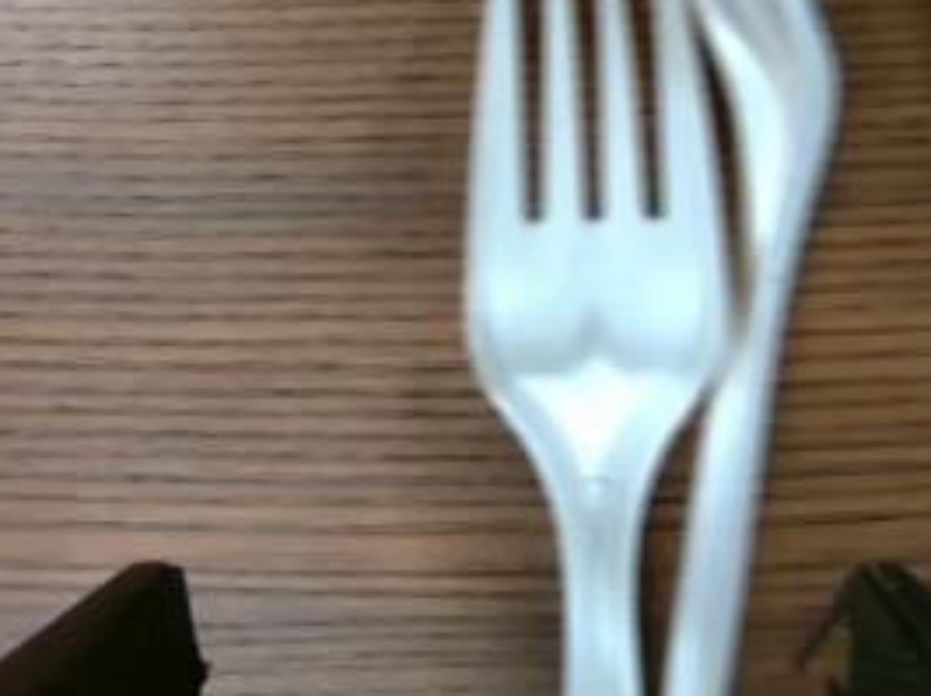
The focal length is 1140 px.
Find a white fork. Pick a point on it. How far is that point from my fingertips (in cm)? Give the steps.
Where the fingertips would meet: at (515, 617), depth ≈ 9.5 cm
White fork: at (589, 285), depth ≈ 12.4 cm
Forward = object depth - fingertip depth = 12.4 - 9.5 = 2.9 cm
Right of the fingertips ≈ 0.8 cm
Down from the fingertips ≈ -2.6 cm
Distance = √(forward² + right² + down²) = √(2.9² + 0.8² + (-2.6)²) = 4.0 cm
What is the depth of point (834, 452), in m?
0.139
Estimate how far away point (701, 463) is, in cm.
13.5
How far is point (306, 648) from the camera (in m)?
0.145
